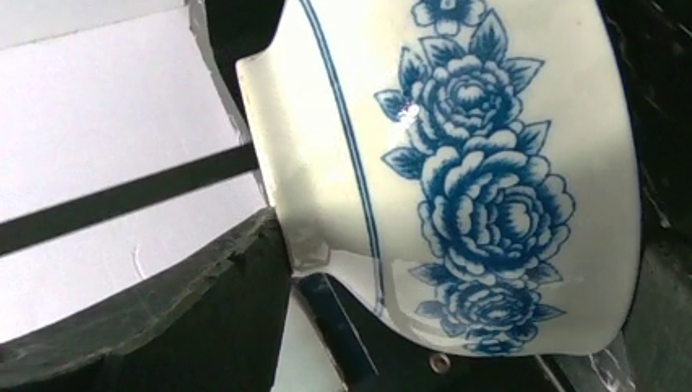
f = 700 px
Comparing how far the spot at pixel (60, 269) and the spot at pixel (320, 72) are from the camera, the farther is the spot at pixel (60, 269).
The spot at pixel (603, 116) lies at roughly 10.6 centimeters from the camera.
The front-to-back separation from the spot at pixel (249, 337) back to the spot at pixel (156, 246) is 49.3 centimeters.
The spot at pixel (23, 4) appears at a camera distance of 60.5 centimeters.
Going straight from the spot at pixel (60, 269) to the spot at pixel (603, 116) covers 56.2 centimeters.
The z-distance from the camera to the spot at pixel (481, 215) is 11.5 centimeters.
